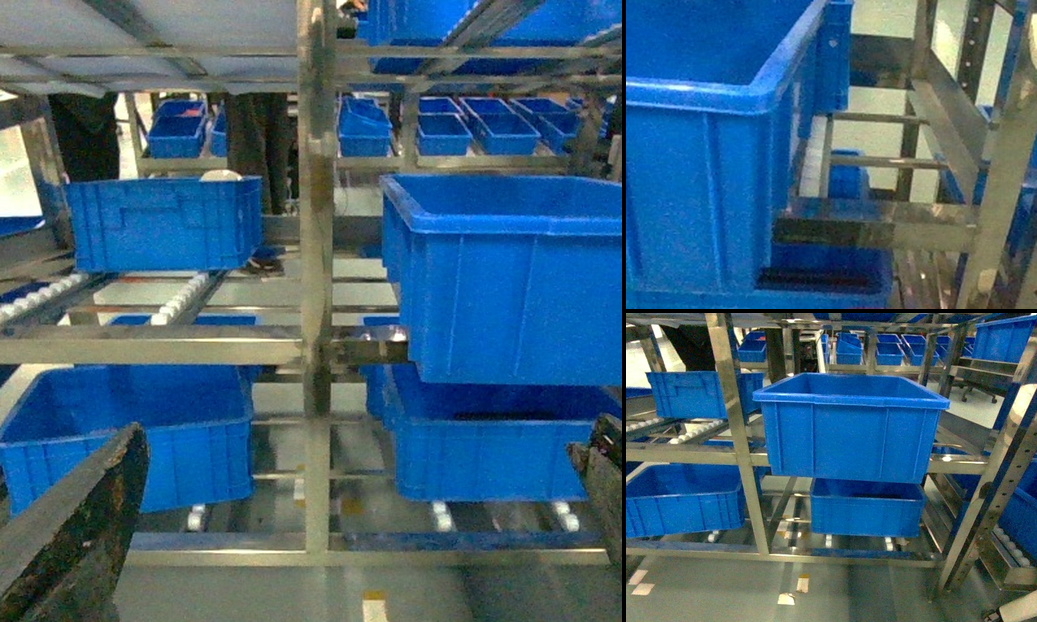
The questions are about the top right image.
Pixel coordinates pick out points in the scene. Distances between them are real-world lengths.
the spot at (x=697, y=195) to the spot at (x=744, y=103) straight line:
3.2 inches
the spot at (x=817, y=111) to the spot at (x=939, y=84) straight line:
12.8 inches
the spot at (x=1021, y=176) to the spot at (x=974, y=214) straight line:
3.0 inches
